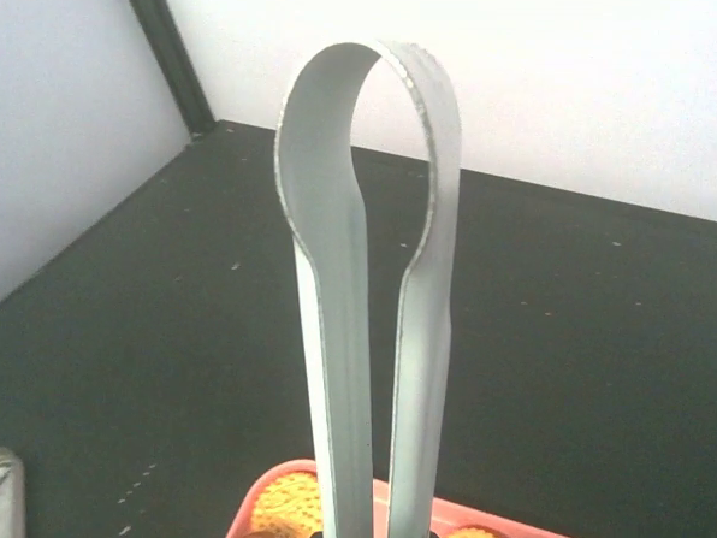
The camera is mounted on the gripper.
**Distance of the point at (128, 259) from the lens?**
Maybe 51.3 cm.

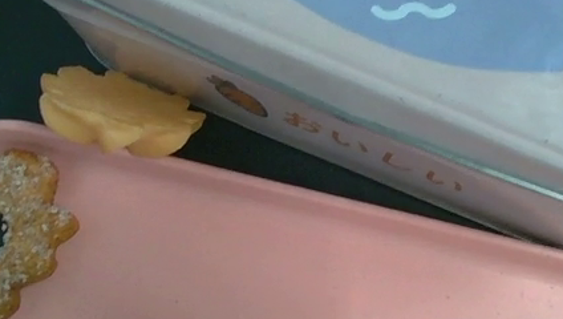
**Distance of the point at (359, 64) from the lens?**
Maybe 11.5 cm.

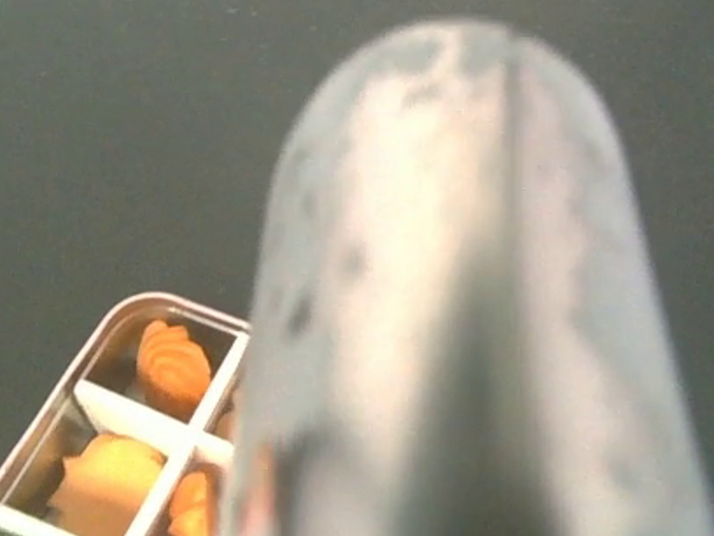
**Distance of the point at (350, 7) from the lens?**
Maybe 47.8 cm.

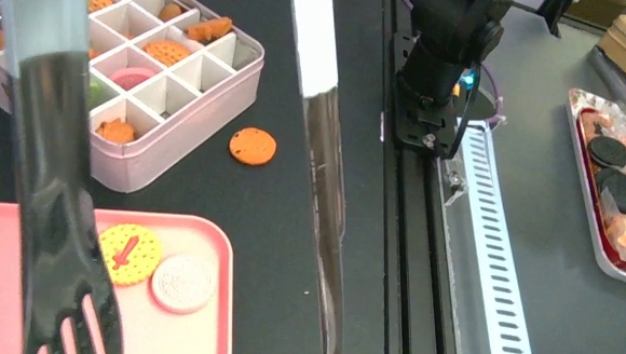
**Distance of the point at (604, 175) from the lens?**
Maybe 49.8 cm.

